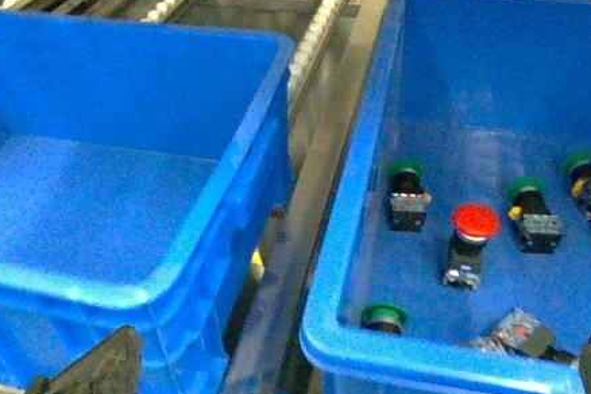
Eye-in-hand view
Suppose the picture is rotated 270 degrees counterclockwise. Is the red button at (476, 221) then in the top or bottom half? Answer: bottom
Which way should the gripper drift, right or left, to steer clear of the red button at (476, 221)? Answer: left
